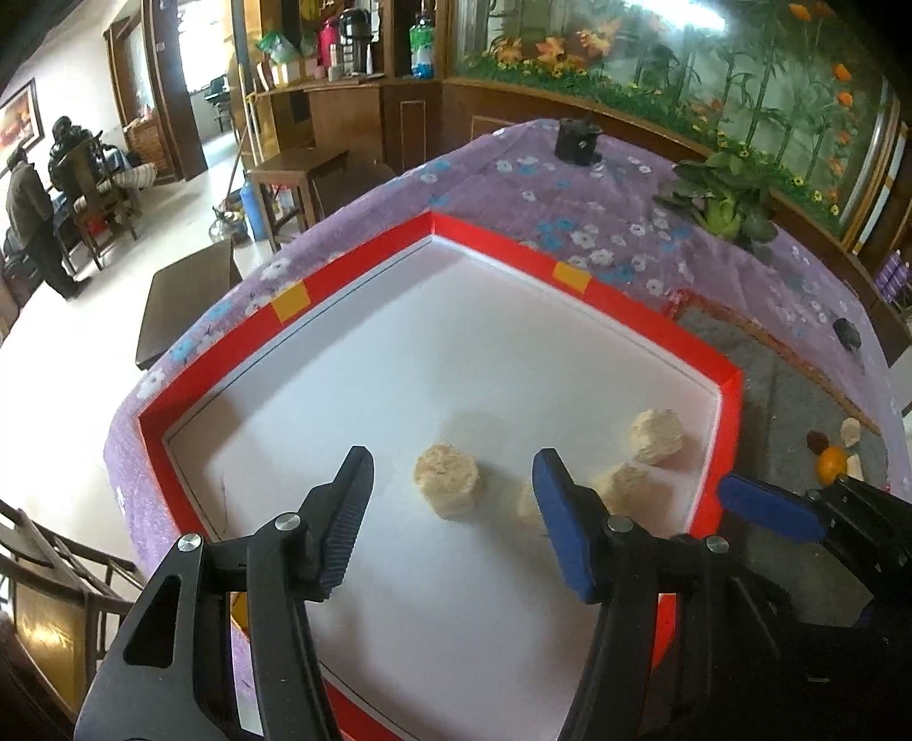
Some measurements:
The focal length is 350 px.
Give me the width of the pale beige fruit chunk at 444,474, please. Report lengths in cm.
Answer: 2.5 centimeters
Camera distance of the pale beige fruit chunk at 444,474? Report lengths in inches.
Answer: Approximately 5.3 inches.
